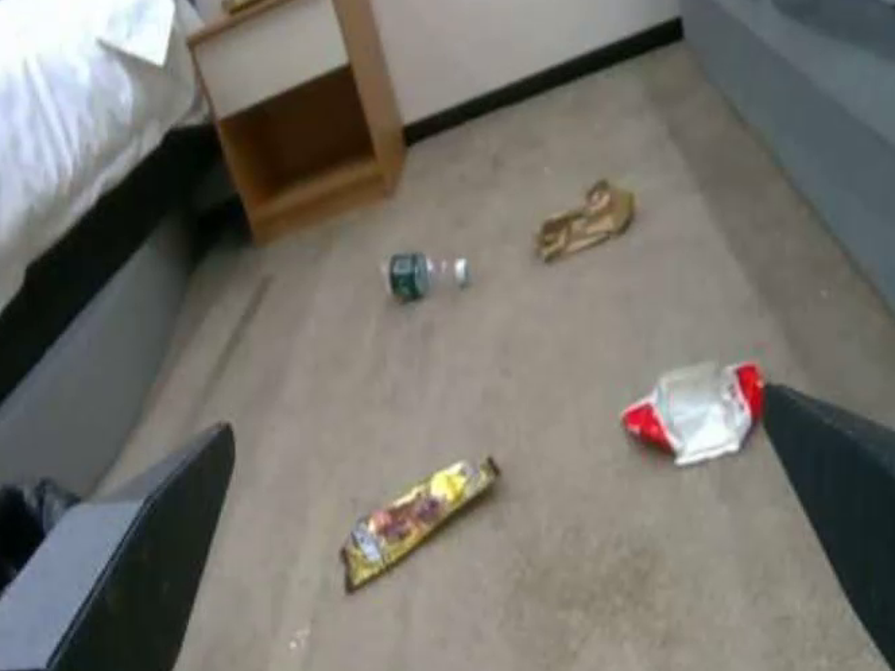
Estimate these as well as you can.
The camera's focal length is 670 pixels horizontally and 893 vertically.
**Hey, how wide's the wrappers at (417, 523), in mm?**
Best guess: 63 millimeters.

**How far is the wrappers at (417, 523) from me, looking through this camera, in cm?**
Close to 80.3 centimeters.

